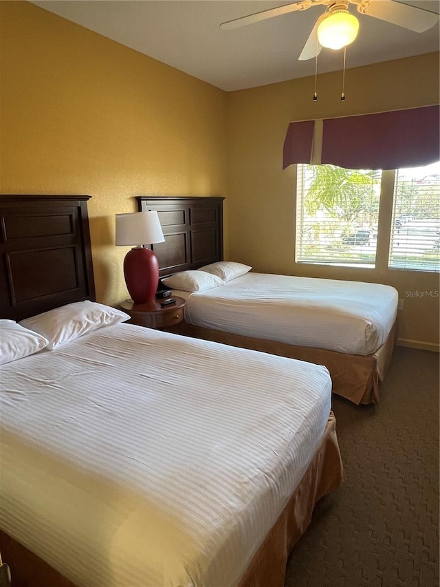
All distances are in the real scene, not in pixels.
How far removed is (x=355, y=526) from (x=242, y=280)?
247cm

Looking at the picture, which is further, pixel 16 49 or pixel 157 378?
pixel 16 49

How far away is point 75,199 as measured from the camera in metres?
2.55

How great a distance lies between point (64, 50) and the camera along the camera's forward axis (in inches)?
96.8

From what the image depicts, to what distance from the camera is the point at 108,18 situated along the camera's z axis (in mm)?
2449

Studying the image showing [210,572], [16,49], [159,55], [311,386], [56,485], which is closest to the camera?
[210,572]

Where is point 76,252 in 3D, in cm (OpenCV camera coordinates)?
(-105, -30, 264)

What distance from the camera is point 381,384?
2.90 metres

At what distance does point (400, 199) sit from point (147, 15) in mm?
2643

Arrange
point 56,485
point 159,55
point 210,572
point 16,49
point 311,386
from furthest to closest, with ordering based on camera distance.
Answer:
point 159,55 > point 16,49 > point 311,386 > point 56,485 > point 210,572

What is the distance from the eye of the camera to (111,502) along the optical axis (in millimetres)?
1029

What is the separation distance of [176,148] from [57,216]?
154 centimetres

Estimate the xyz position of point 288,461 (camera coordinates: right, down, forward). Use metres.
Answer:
(0.25, 0.60, 1.29)

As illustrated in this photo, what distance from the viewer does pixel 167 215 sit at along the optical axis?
11.3 ft

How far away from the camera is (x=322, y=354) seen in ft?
8.77

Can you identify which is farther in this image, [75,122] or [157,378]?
[75,122]

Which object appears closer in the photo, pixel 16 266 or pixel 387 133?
pixel 16 266

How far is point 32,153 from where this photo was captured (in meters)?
2.35

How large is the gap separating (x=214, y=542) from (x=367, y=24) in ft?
10.6

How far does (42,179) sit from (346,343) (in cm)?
237

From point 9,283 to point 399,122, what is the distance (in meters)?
3.50

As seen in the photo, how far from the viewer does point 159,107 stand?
327cm

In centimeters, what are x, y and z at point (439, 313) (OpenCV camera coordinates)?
(212, 19, 348)
